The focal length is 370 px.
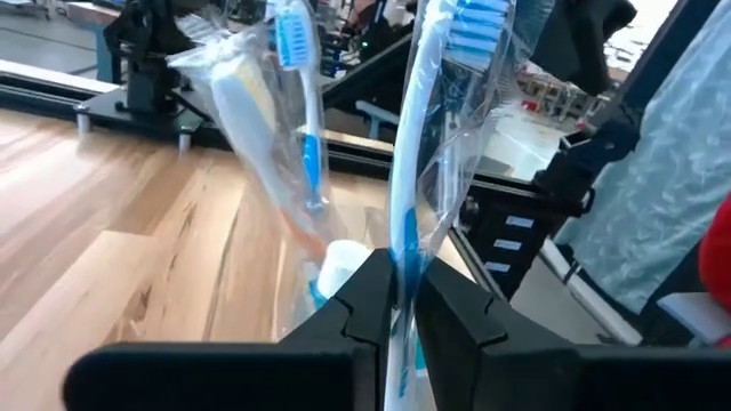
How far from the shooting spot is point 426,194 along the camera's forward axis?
102 millimetres

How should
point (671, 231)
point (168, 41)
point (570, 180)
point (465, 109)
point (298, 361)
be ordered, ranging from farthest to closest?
point (671, 231)
point (570, 180)
point (168, 41)
point (465, 109)
point (298, 361)

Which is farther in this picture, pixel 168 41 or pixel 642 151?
pixel 642 151

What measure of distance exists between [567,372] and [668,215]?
2.185 meters

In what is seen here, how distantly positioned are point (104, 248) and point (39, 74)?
16.49 inches

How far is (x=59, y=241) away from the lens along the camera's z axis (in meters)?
0.259

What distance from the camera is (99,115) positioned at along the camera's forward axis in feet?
1.354

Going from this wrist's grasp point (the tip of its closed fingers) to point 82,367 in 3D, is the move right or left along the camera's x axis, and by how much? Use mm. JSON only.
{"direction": "left", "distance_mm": 37}

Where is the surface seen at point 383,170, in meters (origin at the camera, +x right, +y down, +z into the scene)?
(0.021, -0.054, 0.526)

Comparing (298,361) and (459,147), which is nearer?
(298,361)

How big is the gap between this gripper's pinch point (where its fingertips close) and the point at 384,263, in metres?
0.016

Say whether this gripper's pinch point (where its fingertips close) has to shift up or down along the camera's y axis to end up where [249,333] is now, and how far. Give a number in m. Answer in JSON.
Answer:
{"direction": "down", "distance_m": 0.060}

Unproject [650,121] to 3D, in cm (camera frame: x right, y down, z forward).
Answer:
(146.6, -45.3, 190.0)

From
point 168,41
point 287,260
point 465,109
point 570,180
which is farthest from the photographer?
point 570,180

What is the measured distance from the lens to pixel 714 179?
153.7cm

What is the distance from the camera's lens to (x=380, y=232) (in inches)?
15.64

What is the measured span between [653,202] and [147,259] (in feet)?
7.249

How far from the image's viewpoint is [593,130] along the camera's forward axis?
52.1 centimetres

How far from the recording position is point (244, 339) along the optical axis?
0.227 metres

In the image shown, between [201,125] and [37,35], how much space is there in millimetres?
4357

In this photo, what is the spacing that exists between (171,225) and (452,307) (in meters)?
0.302

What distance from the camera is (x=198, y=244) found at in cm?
29.8

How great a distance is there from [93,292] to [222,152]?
0.913 ft

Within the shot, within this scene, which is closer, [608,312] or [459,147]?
[459,147]

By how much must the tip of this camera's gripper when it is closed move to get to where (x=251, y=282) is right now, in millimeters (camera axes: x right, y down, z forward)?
(-97, 36, 166)

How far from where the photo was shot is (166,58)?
41.7 cm

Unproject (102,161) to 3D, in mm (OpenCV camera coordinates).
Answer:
(-274, -48, 376)
